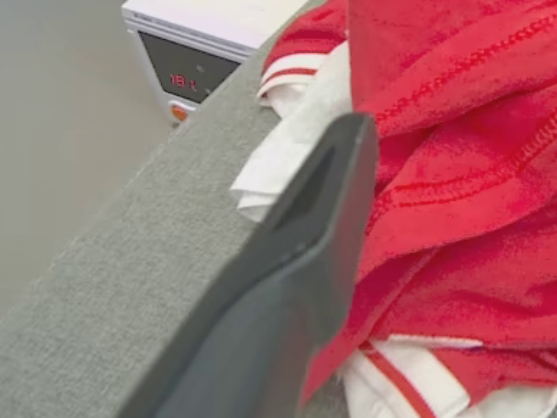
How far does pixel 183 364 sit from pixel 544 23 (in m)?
0.142

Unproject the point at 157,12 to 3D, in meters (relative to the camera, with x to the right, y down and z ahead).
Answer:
(-0.119, -0.195, 0.729)

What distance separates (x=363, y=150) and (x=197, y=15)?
65.0 centimetres

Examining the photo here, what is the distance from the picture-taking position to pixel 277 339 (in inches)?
3.01

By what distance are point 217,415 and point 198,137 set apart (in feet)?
0.926

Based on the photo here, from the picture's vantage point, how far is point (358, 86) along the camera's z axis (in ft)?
0.679

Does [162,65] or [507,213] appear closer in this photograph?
[507,213]

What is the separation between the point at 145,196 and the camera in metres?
0.330

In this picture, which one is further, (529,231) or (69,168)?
(69,168)

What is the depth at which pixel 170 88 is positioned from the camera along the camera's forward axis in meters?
0.824

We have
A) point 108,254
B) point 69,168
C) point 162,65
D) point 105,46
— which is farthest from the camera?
point 105,46

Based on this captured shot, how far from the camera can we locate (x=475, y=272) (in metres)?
0.195

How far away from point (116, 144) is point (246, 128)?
0.614 metres

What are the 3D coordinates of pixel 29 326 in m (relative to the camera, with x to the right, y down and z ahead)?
(-0.088, 0.041, 0.303)

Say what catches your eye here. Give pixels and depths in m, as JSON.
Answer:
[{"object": "garment", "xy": [490, 125], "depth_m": 0.189}]

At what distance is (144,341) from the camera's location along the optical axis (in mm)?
276

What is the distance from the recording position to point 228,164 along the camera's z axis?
0.323m

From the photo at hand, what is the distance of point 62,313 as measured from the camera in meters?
0.301
